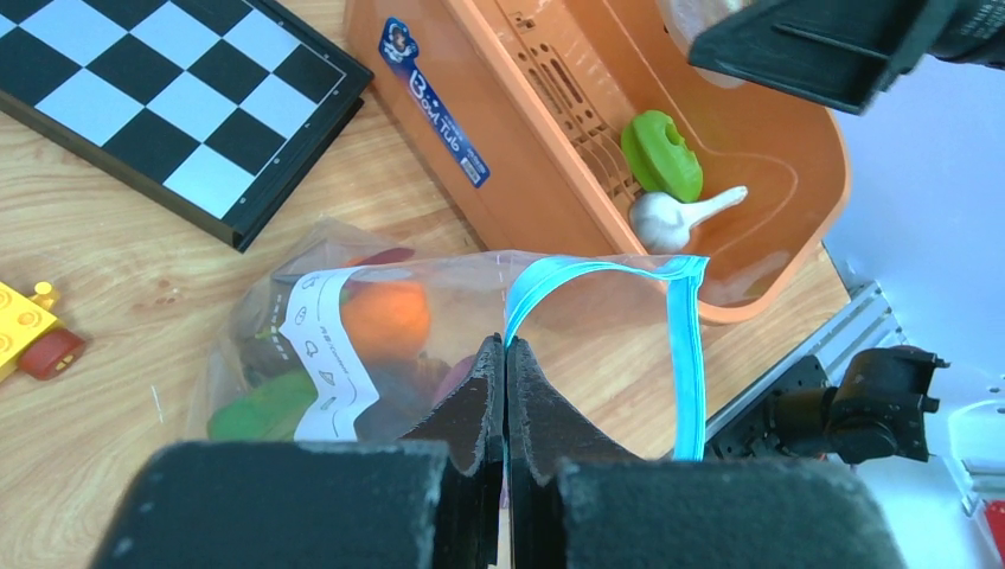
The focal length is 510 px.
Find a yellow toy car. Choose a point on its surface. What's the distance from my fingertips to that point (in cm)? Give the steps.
Where the fingertips would meet: pixel (506, 349), depth ~ 14.9 cm
Yellow toy car: pixel (39, 346), depth ~ 26.0 cm
Ahead = object depth - fingertip depth = 26.0 - 14.9 = 11.1 cm
Right of the fingertips ~ -24.1 cm
Down from the fingertips ~ 1.2 cm
Straight-line distance = sqrt(ahead**2 + right**2 + down**2) = sqrt(11.1**2 + (-24.1)**2 + 1.2**2) = 26.6 cm
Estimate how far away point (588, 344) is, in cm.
45.0
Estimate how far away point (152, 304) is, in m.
0.308
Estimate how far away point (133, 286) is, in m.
0.306
